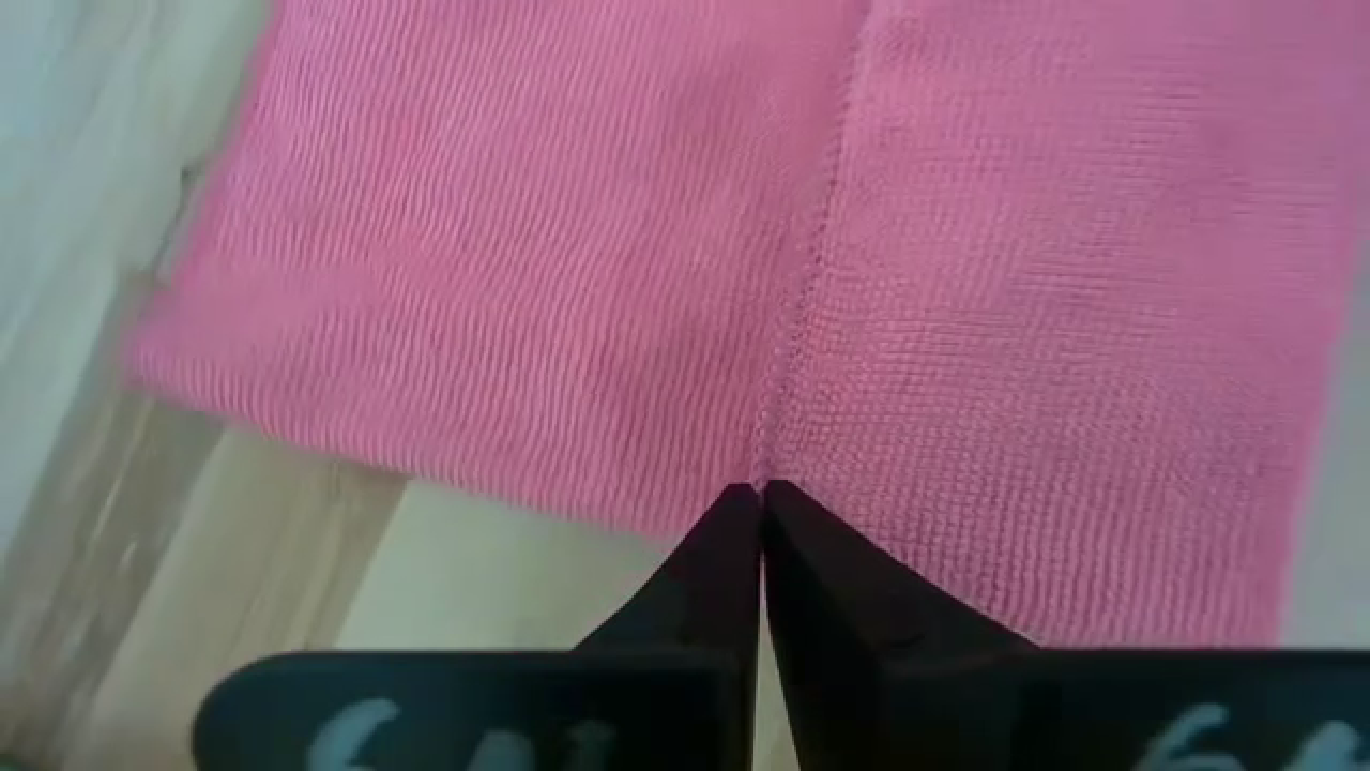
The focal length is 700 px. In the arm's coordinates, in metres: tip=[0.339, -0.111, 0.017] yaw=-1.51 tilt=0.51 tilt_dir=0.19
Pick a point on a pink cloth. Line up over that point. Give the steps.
Pink cloth: pixel (906, 253)
Spot straight below the gripper: (754, 512)
Gap right in the picture ≈ 0.029 m
Gap up in the picture ≈ 0.046 m
Picture right, in the arm's axes = (cos(yaw), sin(yaw)) = (cos(-1.51), sin(-1.51)) = (0.061, -0.998)
Picture up, in the arm's axes = (-sin(yaw), cos(yaw)) = (0.998, 0.061)
Move = gap right × picture right + gap up × picture up = 0.029 × (0.061, -0.998) + 0.046 × (0.998, 0.061) = (0.048, -0.026) m
Target = tip + move = (0.339, -0.111) + (0.048, -0.026) = (0.387, -0.137) m
Distance to move = √(0.048² + (-0.026)²) = 0.055 m
Already lined up (within 0.02 m)? 0.055 ≥ 0.02, so no
